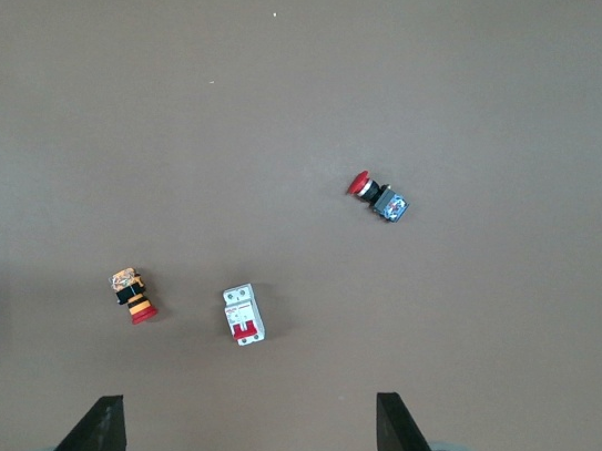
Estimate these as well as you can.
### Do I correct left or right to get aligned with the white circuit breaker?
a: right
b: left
b

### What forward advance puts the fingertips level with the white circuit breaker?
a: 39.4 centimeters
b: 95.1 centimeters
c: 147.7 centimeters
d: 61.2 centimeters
a

